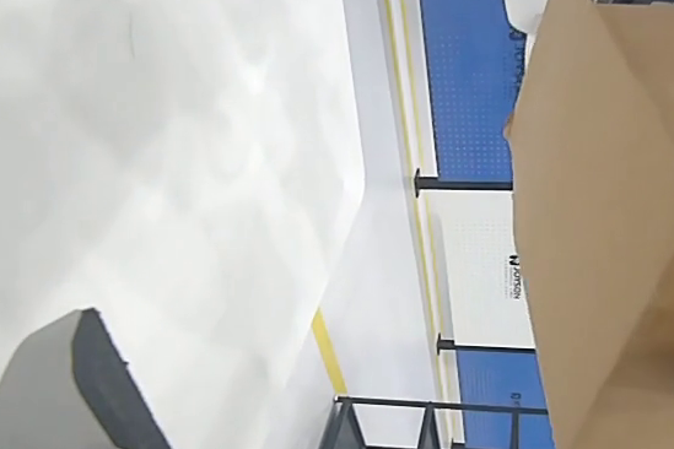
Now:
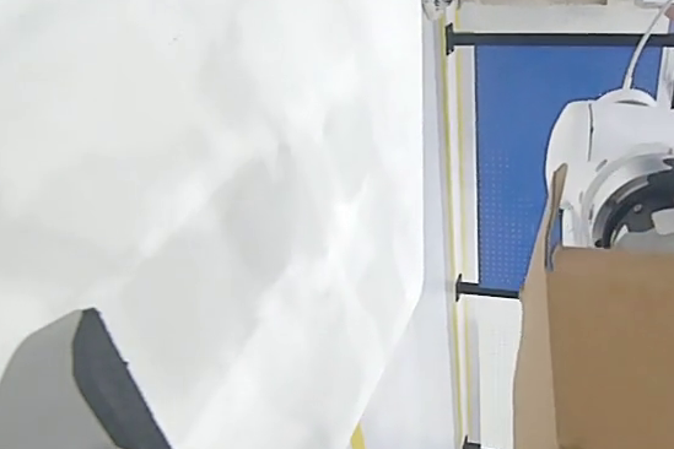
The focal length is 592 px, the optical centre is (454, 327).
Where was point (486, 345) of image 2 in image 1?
[452, 240]
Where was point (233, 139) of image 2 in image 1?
out of view
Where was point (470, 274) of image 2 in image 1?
[428, 167]
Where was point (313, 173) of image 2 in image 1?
[193, 46]
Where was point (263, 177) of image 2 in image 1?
[115, 51]
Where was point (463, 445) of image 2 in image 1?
[437, 343]
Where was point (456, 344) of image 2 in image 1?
[420, 241]
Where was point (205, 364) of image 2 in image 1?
[70, 302]
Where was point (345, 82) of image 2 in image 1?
out of view
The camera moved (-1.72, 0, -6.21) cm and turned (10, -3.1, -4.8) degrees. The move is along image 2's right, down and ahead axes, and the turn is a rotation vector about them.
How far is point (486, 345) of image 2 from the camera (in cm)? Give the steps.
Same point in image 1: (452, 240)
Lens distortion: small
Without the rotation = (452, 240) rotated by (-10, 3.1, 4.8) degrees = (487, 345)
Shift in x = 487 − 486 = 1 px, too small to triangulate
Depth by eye ≈ 389.8 cm
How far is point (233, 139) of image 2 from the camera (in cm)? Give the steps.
Same point in image 1: out of view, so can't triangulate
Depth by eye ≈ 31.9 cm
